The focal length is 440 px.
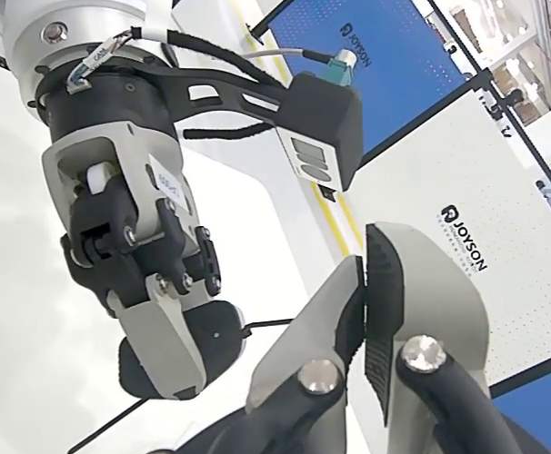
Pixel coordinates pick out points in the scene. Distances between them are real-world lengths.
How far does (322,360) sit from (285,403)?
0.034ft

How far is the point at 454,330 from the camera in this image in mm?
92

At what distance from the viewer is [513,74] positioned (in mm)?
5534

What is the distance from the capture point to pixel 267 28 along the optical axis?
82.05 inches

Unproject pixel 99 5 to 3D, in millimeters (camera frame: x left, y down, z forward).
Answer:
(89, -113, 248)

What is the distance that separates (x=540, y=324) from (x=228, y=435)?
1696mm

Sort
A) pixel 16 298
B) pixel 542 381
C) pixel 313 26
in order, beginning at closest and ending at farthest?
pixel 16 298
pixel 542 381
pixel 313 26

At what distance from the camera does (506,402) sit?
1.513 meters

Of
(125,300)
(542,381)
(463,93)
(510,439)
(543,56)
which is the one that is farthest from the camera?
(543,56)

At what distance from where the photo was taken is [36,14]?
244 millimetres

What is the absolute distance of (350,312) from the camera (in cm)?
10.5

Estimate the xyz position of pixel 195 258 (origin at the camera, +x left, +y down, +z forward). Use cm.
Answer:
(4.0, 1.6, 24.4)

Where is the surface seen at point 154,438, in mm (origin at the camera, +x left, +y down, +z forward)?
(96, 170, 389)

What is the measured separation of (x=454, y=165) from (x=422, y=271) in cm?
172.3

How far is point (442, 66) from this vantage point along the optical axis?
177.5 centimetres

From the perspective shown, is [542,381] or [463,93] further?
[463,93]

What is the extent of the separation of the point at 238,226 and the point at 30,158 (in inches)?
9.83

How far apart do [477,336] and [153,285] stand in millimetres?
159

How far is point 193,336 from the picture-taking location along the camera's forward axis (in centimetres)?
23.4

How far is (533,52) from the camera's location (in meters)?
5.444

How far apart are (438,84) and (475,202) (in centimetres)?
54.2

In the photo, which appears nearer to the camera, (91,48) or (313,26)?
(91,48)

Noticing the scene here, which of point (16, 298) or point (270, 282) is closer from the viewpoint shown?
point (16, 298)
